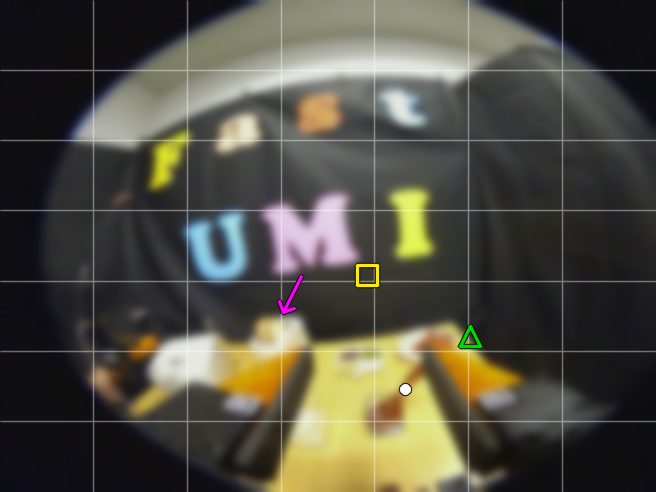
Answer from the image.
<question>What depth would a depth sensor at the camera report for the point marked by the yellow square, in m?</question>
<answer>0.860</answer>
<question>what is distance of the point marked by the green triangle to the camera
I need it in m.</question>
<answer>0.823</answer>
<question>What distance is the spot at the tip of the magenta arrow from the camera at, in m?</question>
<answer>0.908</answer>
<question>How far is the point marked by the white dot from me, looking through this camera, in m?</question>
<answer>0.300</answer>
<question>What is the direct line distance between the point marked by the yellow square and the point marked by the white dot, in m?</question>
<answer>0.586</answer>
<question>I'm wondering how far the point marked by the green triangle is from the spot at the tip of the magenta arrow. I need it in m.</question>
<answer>0.901</answer>
